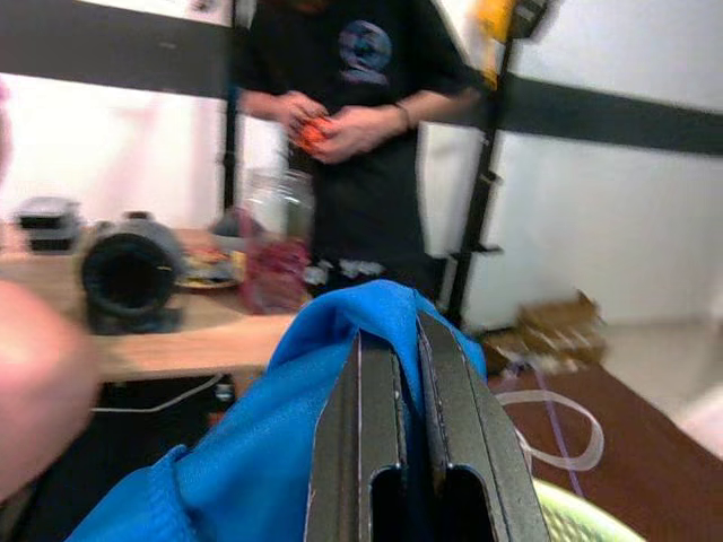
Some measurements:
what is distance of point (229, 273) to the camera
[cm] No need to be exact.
Roughly 95 centimetres
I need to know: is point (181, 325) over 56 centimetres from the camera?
Yes
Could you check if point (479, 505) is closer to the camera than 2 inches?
No
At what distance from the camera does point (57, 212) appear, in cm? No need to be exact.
Roughly 108 centimetres
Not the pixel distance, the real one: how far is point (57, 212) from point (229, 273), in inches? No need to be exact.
Roughly 19 inches
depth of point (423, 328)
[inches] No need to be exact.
Roughly 4 inches
